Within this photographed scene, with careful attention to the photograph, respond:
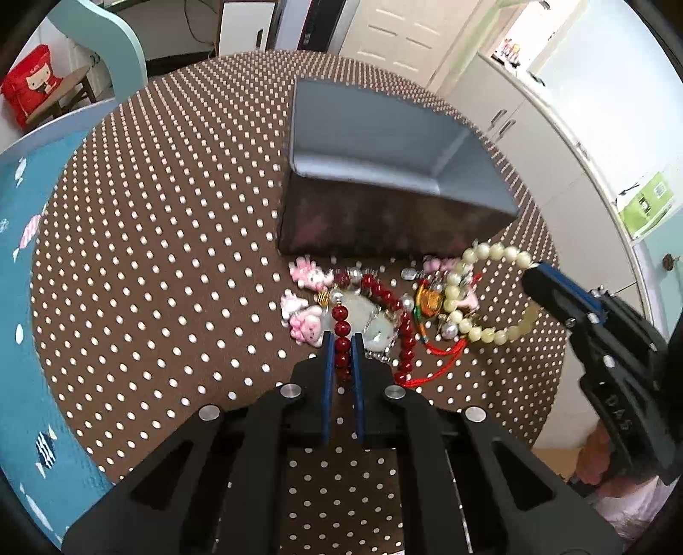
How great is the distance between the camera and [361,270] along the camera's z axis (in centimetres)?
16.9

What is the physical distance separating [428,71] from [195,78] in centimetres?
228.3

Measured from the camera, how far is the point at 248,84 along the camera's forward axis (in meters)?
0.23

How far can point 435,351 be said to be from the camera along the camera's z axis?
15.8 cm

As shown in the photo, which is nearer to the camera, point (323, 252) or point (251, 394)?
point (251, 394)

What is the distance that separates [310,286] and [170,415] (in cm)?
11.0

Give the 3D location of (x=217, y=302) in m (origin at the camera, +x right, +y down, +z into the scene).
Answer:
(-0.069, 0.015, 0.135)

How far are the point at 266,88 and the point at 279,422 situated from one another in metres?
0.30

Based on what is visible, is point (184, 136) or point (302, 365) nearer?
point (302, 365)

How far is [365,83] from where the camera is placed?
0.29 metres

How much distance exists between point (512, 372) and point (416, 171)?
197mm

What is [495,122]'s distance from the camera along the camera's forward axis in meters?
0.82

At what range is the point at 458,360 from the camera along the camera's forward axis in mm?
164

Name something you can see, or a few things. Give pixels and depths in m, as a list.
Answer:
- red beads (343, 328): 0.130 m

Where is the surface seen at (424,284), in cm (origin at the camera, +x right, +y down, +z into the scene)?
(5.5, 0.6, 16.9)

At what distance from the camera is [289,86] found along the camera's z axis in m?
0.24

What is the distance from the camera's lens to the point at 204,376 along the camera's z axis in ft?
0.38

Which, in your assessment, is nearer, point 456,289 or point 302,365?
point 302,365
